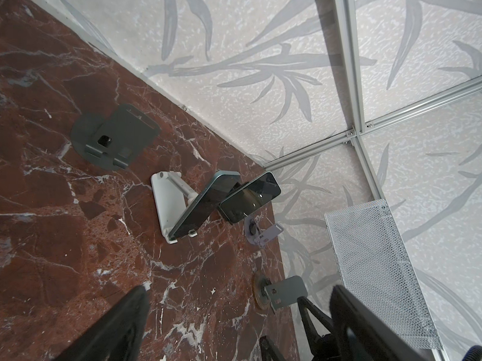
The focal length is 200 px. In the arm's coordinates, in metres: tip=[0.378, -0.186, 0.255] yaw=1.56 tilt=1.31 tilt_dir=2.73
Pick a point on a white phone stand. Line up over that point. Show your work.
White phone stand: pixel (170, 188)
Going straight down, the gripper lands at: (31, 322)
Offset right in the picture: about 0.111 m
Offset up in the picture: about 0.204 m
Picture right, in the arm's axes = (cos(yaw), sin(yaw)) = (cos(1.56), sin(1.56)) = (0.011, 1.000)
Picture up, in the arm's axes = (-sin(yaw), cos(yaw)) = (-1.000, 0.011)
Move = offset right * picture right + offset up * picture up = 0.111 * (0.011, 1.000) + 0.204 * (-1.000, 0.011) = (-0.203, 0.113) m
Goal = tip + move = (0.378, -0.186) + (-0.203, 0.113) = (0.175, -0.073) m
Length of the move = sqrt((-0.203)^2 + 0.113^2) = 0.232 m
Lined up to begin with (within 0.02 m)? 0.232 >= 0.02, so no
